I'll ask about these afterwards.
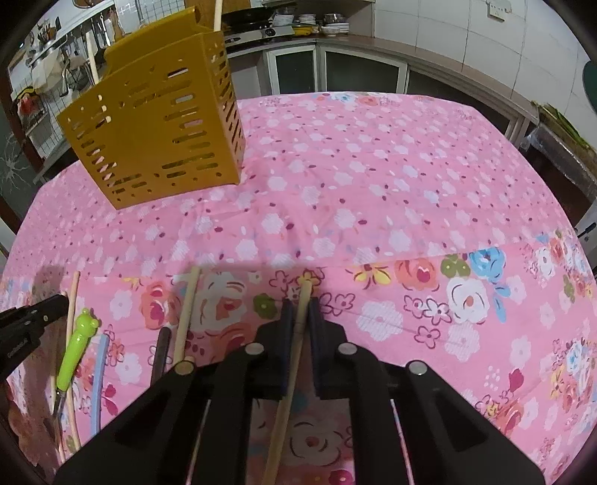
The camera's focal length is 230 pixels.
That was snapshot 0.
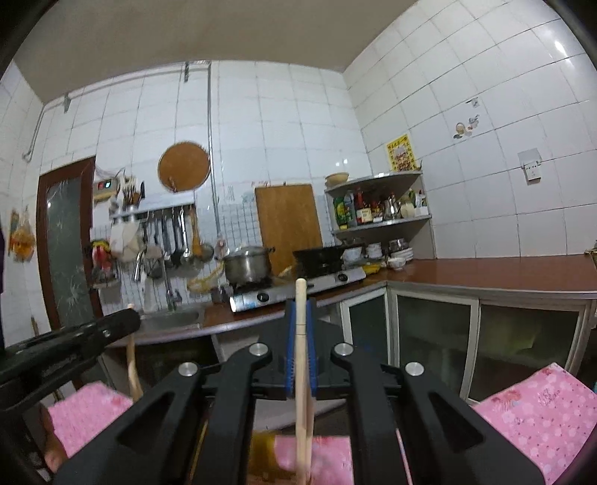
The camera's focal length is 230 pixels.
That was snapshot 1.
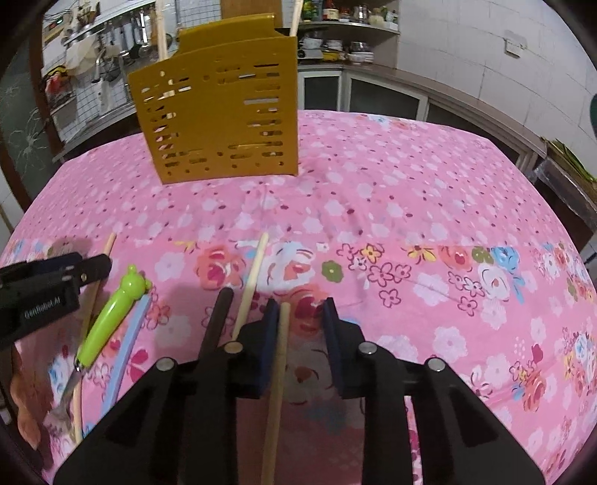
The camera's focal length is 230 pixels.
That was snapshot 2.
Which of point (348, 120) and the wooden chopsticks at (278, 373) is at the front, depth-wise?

wooden chopsticks at (278, 373)

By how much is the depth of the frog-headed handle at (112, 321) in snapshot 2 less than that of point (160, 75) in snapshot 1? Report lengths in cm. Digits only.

114.5

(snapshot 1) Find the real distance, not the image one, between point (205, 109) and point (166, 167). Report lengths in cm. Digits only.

54.9

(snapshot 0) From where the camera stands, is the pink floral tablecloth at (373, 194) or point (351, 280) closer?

point (351, 280)

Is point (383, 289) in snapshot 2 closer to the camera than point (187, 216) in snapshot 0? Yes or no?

yes

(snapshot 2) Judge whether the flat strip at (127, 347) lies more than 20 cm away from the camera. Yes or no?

no

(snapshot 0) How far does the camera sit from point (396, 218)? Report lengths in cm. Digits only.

15.7

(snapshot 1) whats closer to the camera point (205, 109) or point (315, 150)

point (205, 109)

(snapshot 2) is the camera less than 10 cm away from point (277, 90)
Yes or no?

no

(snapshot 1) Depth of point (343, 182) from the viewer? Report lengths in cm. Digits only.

158.1

